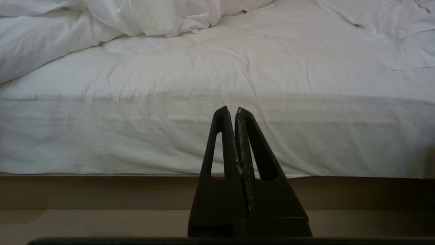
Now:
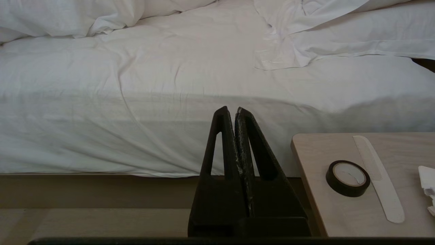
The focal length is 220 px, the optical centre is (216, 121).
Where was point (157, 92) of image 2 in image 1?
[292, 91]
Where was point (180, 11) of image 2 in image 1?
[246, 11]
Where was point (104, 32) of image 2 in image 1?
[192, 32]
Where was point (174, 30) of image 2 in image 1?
[262, 30]
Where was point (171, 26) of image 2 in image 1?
[254, 26]
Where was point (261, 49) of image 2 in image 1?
[375, 49]
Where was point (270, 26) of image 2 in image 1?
[358, 25]
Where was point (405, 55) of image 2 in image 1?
out of view
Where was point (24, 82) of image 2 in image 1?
[150, 81]
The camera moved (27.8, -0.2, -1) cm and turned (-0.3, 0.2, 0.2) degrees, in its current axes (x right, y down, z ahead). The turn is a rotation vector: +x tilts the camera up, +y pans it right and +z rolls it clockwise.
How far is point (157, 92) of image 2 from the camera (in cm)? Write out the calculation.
Same point in image 1: (292, 91)
Lens distortion: small
With the camera's turn undone = (292, 91) rotated by (0.3, -0.2, -0.2) degrees = (291, 90)
Shift in x = 291 − 157 = 134 px
Pixels from centre = 291 − 216 = 75 px
Depth = (focal length × move right − pixels from centre × move ahead) / shift = (220 × 27.8 − 75 × (-1)) / 134 = (6116 − (-75)) / 134 = 6191 / 134 = 46.2 cm
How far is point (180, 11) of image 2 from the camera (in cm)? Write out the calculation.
Same point in image 1: (246, 11)
Lens distortion: small
With the camera's turn undone = (246, 11) rotated by (0.3, -0.2, -0.2) degrees = (245, 10)
Shift in x = 245 − 180 = 65 px
Pixels from centre = 245 − 216 = 29 px
Depth = (focal length × move right − pixels from centre × move ahead) / shift = (220 × 27.8 − 29 × (-1)) / 65 = (6116 − (-29)) / 65 = 6145 / 65 = 94.5 cm
